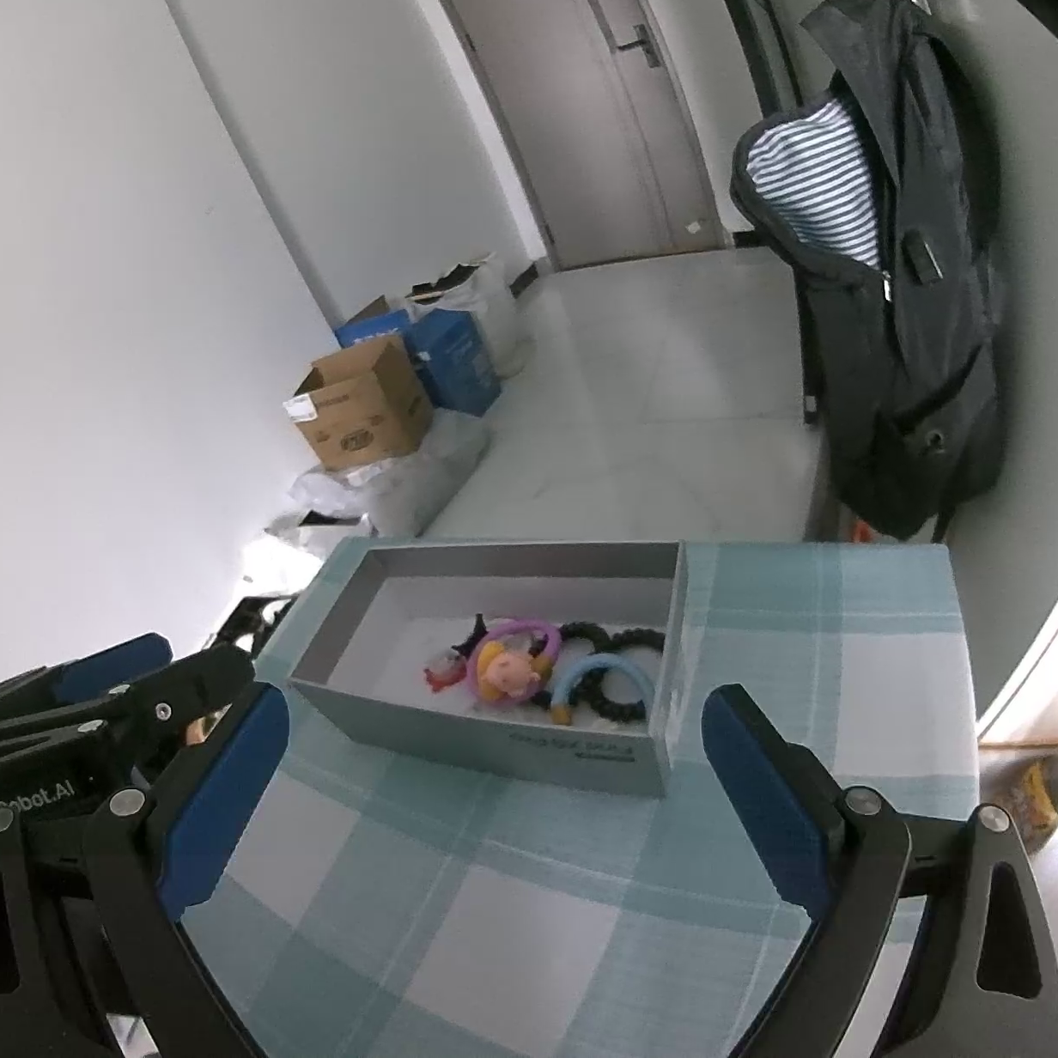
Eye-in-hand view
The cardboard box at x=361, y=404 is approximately 29.4 centimeters in width.
